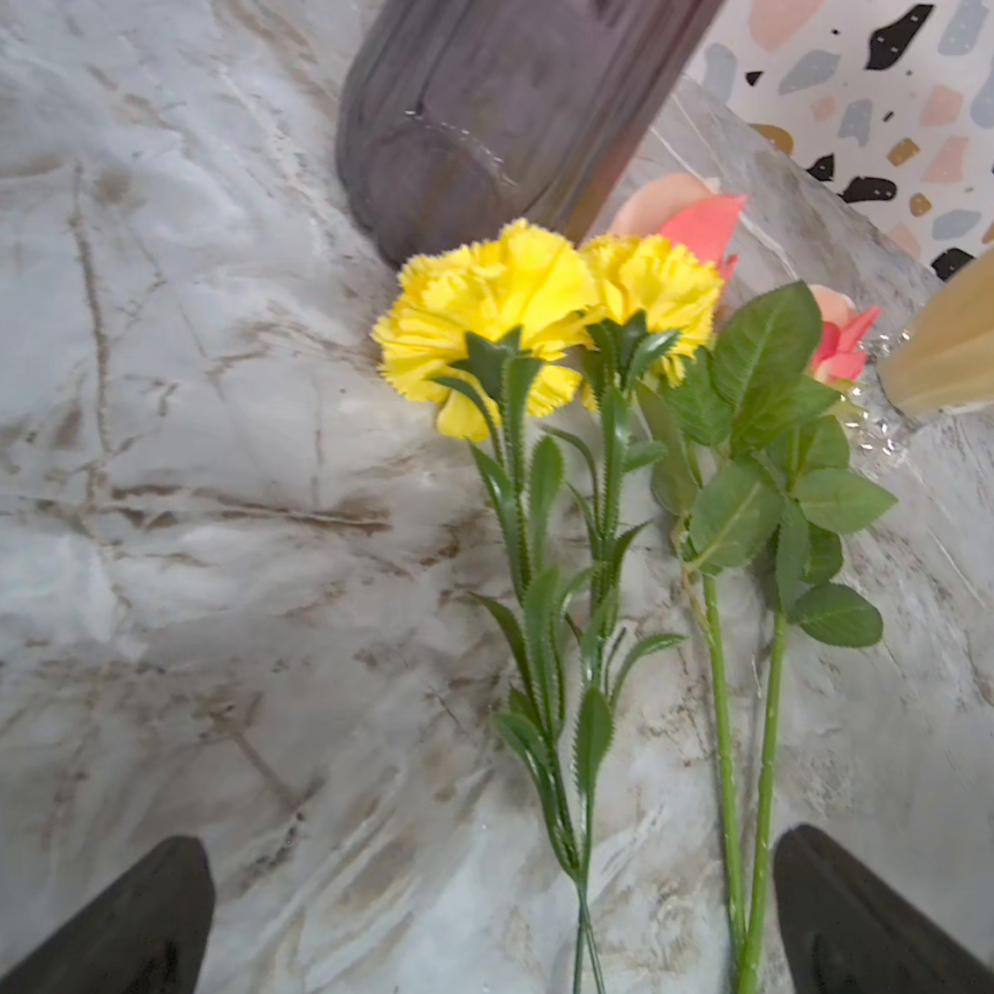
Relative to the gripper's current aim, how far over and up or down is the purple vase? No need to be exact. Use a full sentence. Depth aside, aligning with the purple vase needs a move of 0.01 m right and 0.12 m up.
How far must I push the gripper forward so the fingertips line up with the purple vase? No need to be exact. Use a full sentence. The gripper's remaining advance to be level with the purple vase is 0.15 m.
